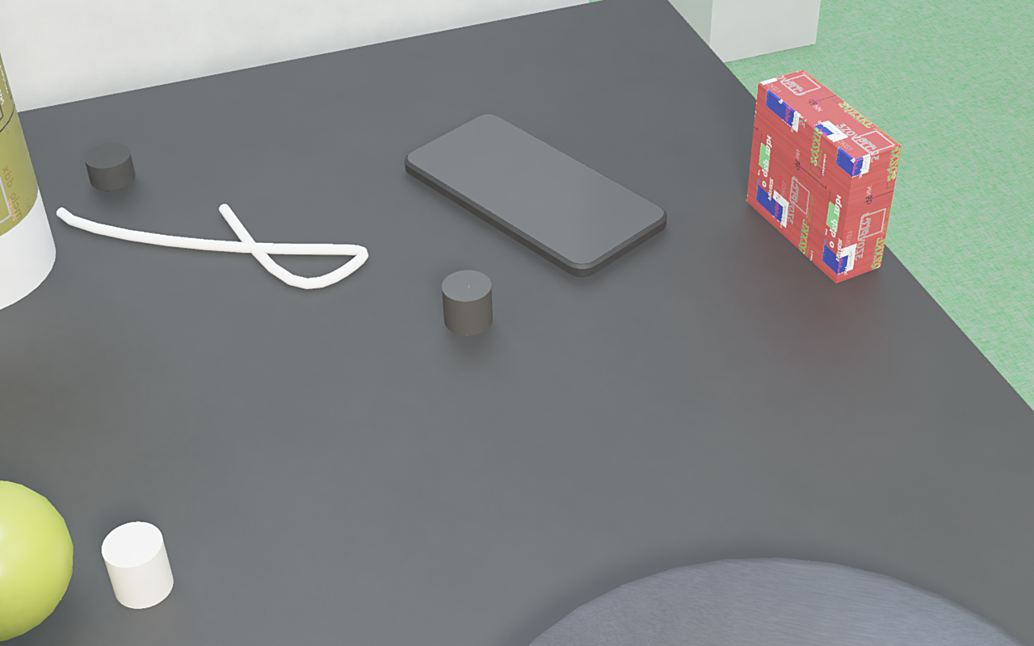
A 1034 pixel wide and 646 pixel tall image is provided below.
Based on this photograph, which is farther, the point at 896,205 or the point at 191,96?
the point at 896,205

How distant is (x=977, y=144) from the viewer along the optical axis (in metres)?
2.392

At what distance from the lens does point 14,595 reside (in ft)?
1.824

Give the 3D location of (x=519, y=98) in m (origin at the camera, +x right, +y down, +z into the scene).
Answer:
(0.002, -0.134, 0.883)

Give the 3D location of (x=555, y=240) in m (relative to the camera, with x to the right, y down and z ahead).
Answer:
(0.020, -0.043, 0.763)

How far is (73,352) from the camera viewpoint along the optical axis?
71.7 cm

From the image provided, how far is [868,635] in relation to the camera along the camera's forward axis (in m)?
0.561

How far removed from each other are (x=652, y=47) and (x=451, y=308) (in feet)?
0.962

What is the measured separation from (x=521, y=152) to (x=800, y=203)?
16.3 centimetres

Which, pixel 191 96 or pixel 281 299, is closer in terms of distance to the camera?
pixel 281 299

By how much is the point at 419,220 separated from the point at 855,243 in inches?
8.98

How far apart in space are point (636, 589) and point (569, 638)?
3.4 cm

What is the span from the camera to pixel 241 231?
2.559 ft

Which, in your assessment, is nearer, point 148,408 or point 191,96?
point 148,408

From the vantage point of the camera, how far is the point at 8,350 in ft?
2.362

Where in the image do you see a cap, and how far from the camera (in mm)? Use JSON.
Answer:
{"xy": [137, 564], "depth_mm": 582}

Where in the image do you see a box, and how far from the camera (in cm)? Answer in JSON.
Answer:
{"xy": [821, 174], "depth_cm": 72.4}

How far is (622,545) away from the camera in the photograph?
61.7cm

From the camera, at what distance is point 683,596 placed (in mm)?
570
